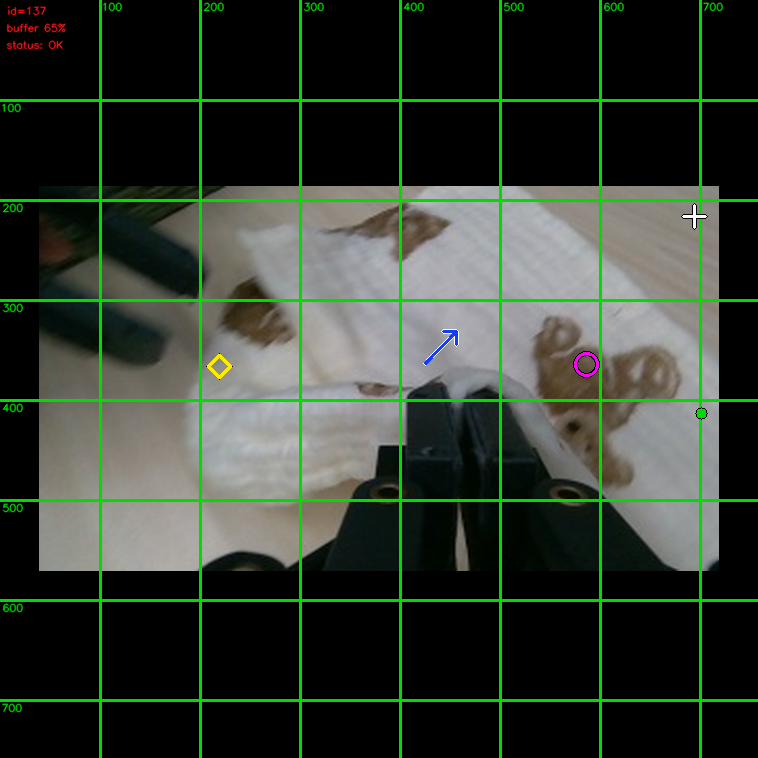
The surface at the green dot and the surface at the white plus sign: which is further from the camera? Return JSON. {"value": "surface at the white plus sign"}
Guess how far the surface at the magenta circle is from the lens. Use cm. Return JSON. {"value_cm": 19.4}
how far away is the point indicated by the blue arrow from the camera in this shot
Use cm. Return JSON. {"value_cm": 21.5}
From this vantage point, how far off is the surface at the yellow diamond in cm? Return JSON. {"value_cm": 21.1}
